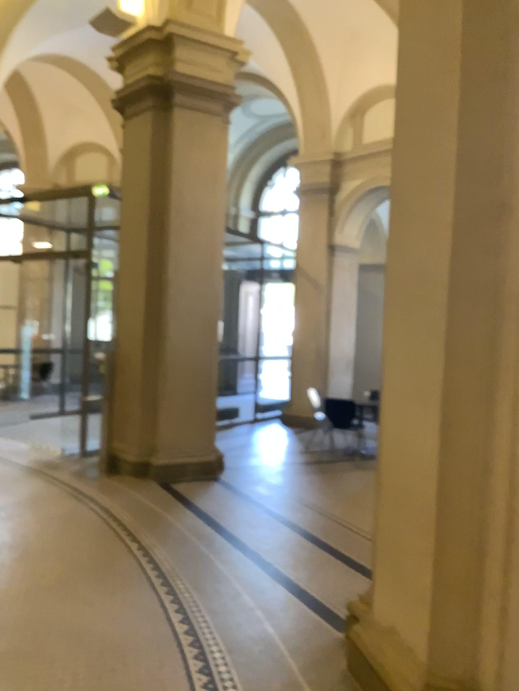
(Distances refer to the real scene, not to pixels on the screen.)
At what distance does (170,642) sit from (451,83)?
289cm

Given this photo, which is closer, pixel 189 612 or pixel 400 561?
pixel 400 561

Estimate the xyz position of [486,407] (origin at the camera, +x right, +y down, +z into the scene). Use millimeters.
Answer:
(867, 265, 2211)

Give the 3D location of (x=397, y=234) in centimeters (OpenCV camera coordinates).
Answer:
(63, -47, 265)

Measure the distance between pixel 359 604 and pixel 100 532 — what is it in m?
2.34

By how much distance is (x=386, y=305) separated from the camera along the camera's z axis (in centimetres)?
273

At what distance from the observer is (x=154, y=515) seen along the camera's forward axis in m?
4.80

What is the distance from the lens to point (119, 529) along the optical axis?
14.7ft

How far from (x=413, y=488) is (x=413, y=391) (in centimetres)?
41

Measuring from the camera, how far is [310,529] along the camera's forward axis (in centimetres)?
469

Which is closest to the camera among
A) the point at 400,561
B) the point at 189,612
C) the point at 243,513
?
the point at 400,561

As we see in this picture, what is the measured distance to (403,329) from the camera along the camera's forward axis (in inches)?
102

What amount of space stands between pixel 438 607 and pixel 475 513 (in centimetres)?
40

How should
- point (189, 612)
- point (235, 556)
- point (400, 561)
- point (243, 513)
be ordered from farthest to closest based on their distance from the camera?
point (243, 513), point (235, 556), point (189, 612), point (400, 561)

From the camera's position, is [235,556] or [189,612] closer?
[189,612]

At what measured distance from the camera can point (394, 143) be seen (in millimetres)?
2758

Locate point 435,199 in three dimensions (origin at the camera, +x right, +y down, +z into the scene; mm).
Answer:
(723, -566, 2379)

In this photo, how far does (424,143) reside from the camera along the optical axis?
2486mm

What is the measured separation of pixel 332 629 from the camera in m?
3.18

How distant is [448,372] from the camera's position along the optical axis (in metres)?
2.28

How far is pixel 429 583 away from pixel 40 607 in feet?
7.20

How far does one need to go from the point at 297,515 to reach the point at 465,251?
10.9ft

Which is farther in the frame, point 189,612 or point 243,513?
point 243,513
